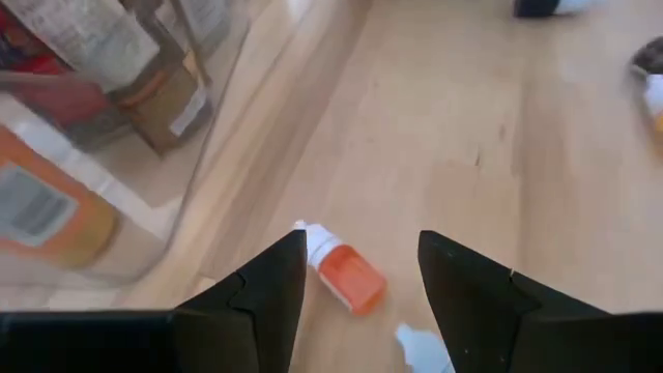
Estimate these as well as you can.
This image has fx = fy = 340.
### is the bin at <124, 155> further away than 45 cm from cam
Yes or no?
No.

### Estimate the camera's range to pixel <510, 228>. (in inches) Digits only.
5.9

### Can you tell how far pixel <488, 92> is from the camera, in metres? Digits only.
0.195

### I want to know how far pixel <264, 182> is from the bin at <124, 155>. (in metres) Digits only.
0.091

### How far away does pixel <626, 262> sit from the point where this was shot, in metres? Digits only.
0.136

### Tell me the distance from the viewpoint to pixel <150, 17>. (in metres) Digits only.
0.158

